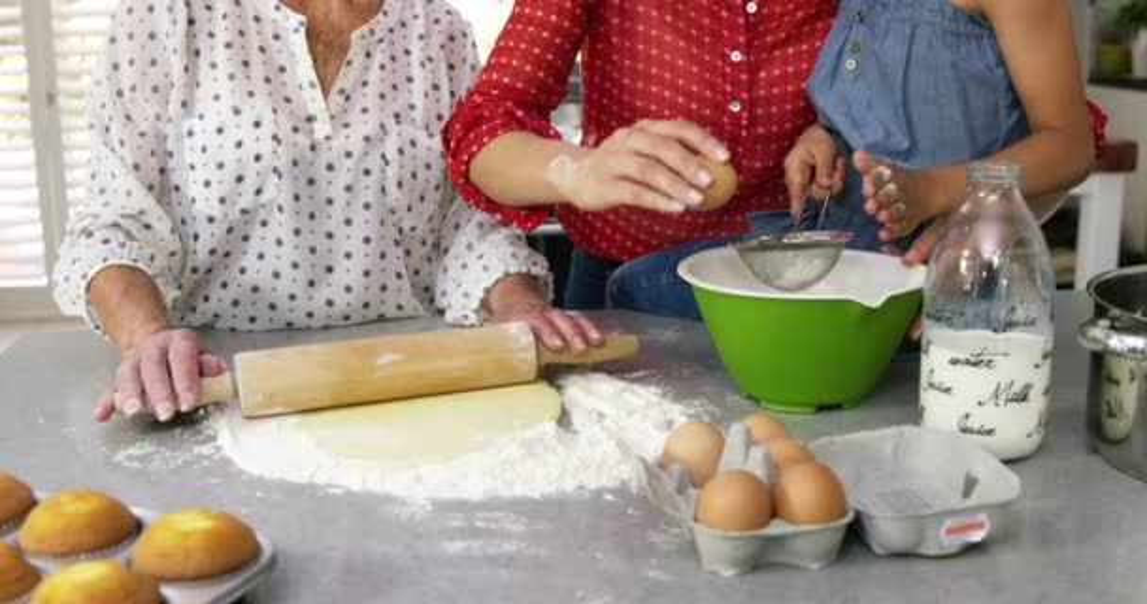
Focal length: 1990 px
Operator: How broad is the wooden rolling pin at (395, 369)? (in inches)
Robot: Roughly 2.2 in
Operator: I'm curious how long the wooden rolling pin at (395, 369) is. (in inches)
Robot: Roughly 16.1 in
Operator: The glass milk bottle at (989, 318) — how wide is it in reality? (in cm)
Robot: Roughly 10.5 cm
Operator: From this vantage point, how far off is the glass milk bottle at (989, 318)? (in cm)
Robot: Roughly 167.8 cm
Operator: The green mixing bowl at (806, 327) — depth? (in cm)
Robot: Roughly 178.1 cm
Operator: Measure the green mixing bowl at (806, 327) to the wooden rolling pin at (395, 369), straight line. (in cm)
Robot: Roughly 38.7 cm
